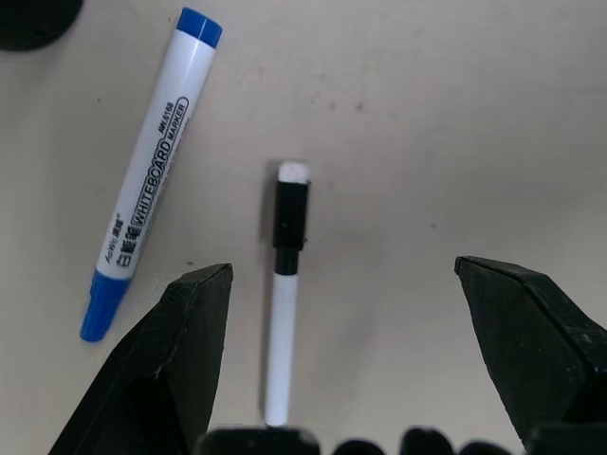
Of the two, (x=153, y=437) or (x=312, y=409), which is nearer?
(x=153, y=437)

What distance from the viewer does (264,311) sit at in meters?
0.145

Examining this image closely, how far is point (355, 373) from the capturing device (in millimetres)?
152

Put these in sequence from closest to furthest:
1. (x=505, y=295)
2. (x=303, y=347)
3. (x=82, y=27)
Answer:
1. (x=505, y=295)
2. (x=82, y=27)
3. (x=303, y=347)

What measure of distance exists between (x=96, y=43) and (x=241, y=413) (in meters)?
0.150

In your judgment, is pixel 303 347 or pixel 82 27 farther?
pixel 303 347

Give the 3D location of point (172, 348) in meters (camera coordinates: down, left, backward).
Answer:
(0.020, 0.022, -0.063)

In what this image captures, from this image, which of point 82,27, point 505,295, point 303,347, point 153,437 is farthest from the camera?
point 303,347

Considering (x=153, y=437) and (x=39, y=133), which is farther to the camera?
(x=39, y=133)

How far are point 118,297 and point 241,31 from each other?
4.07 inches

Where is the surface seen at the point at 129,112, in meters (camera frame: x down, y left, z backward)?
(-0.038, 0.057, -0.121)

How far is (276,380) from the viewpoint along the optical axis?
152 millimetres

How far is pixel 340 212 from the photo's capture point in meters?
0.132

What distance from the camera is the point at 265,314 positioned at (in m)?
0.145

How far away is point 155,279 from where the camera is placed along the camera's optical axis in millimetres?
139

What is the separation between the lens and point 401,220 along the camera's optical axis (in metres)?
0.133

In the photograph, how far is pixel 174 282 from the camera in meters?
0.081

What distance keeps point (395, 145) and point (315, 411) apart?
11.4cm

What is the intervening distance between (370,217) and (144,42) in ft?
0.303

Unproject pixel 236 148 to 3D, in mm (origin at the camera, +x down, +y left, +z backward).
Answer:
(-28, 23, -126)

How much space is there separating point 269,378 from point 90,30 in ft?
0.453

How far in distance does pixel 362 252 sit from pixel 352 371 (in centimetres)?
5.1

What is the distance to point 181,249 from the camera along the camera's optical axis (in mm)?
136
